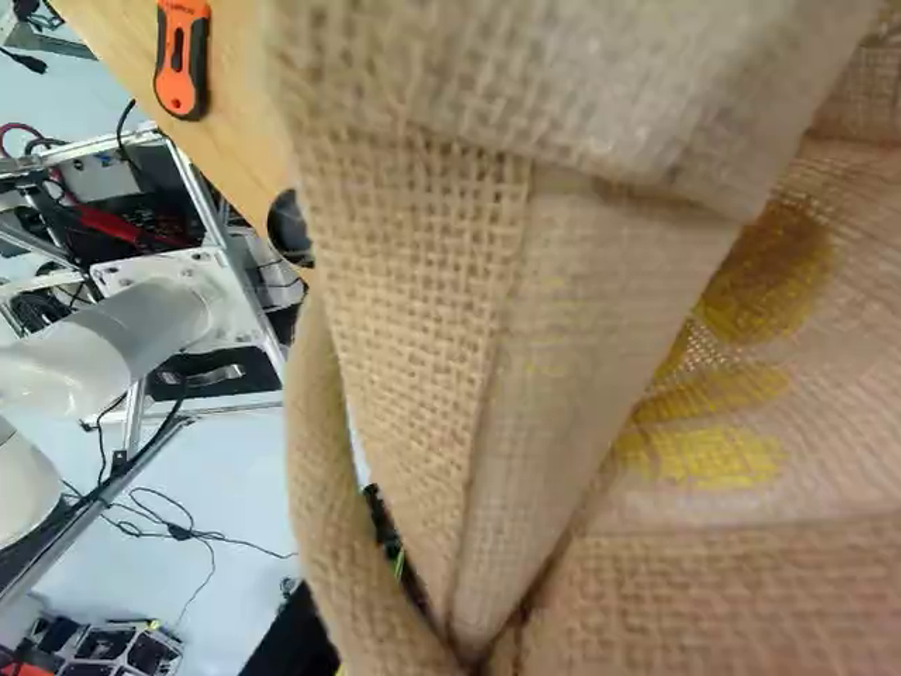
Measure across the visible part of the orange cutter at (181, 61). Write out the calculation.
Physical size ≈ 4.7 cm
Endpoints: (156, 61), (207, 61)
Apparent size = 207 - 156 = 51 px
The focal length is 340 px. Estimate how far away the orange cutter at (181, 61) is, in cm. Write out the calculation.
Distance = focal length · physical size / apparent size = 340 · 4.7 / 51 = 31.3 cm
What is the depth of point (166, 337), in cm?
51.5
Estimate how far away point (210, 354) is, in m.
0.67
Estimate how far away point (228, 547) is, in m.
1.92
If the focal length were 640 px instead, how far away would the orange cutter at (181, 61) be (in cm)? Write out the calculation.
Distance = focal length · physical size / apparent size = 640 · 4.7 / 51 = 59.0 cm
